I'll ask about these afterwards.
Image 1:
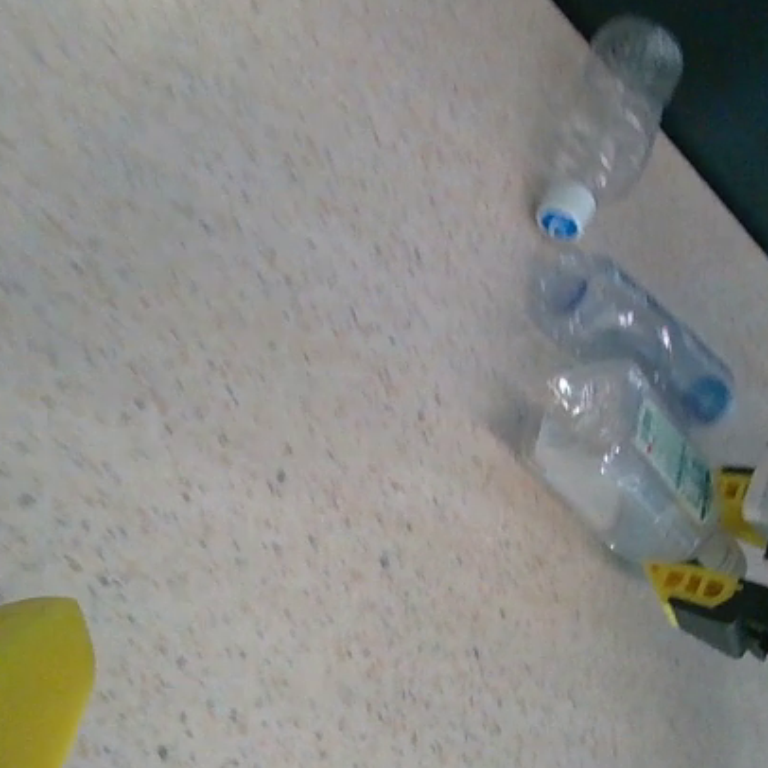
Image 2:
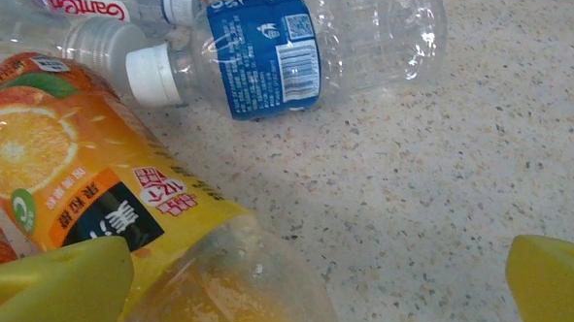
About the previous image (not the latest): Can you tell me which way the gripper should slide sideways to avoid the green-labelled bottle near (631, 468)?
left
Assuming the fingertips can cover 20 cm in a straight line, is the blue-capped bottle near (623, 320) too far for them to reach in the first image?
Yep.
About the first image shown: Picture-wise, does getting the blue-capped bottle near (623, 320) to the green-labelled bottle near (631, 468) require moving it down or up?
down
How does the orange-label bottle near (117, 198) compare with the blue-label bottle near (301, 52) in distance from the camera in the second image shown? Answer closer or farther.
closer
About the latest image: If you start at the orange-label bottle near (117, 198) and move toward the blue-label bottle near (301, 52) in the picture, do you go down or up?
up
